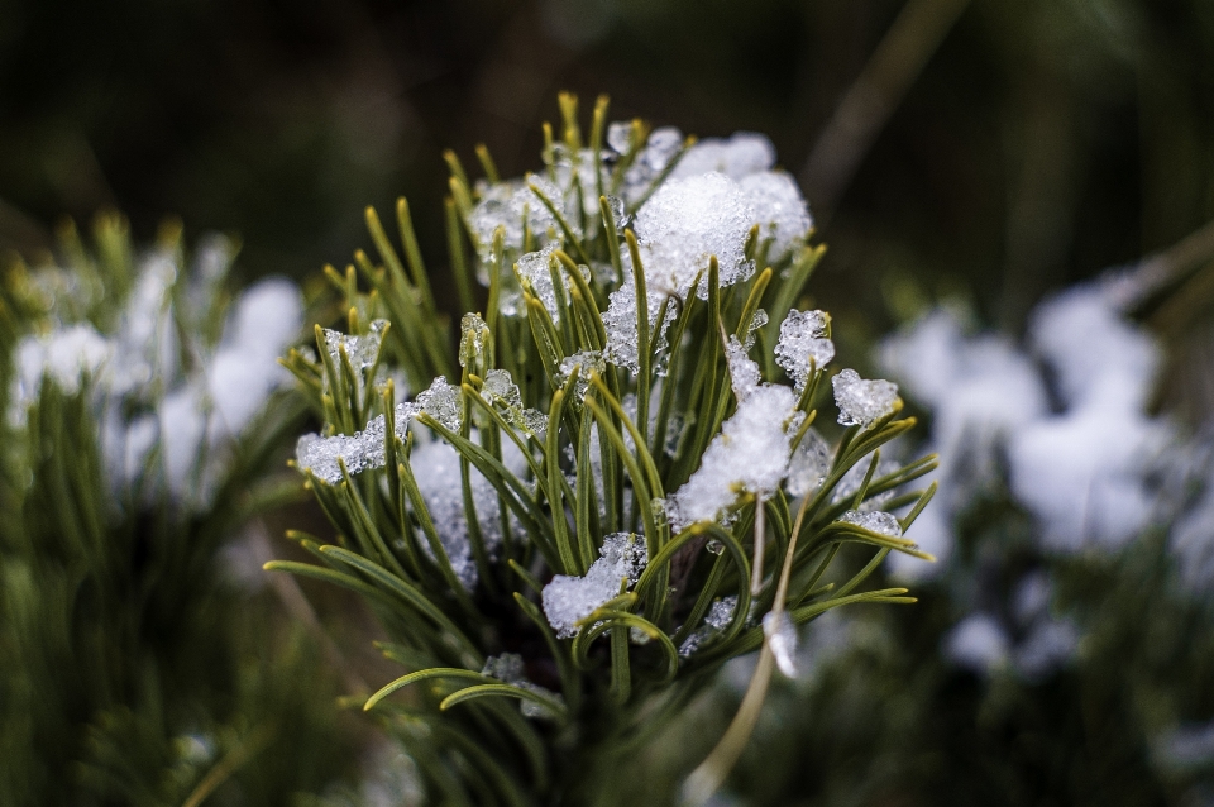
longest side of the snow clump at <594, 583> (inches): 0.6
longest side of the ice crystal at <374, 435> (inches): 0.8
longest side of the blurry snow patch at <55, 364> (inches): 0.7
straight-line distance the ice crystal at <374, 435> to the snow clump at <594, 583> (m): 0.032
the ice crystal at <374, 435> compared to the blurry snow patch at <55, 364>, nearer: ice crystal
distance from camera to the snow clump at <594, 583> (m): 0.127
